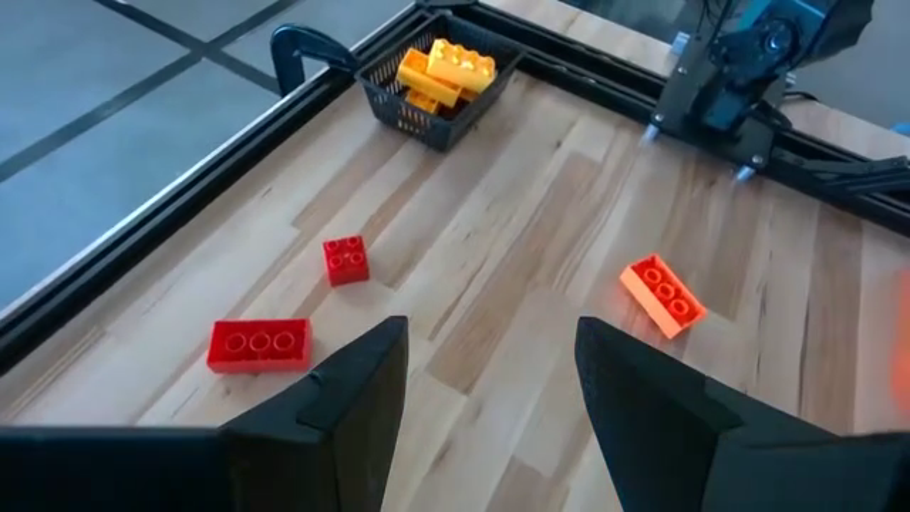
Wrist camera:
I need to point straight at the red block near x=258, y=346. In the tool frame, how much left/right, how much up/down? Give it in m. Left: 0.150 meters, down: 0.110 meters
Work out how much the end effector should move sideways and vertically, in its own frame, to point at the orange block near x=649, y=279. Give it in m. Right: 0.144 meters, down: 0.087 meters
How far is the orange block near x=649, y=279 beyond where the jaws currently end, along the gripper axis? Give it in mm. 251 millimeters
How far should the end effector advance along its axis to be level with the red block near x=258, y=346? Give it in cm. 18.3 centimeters
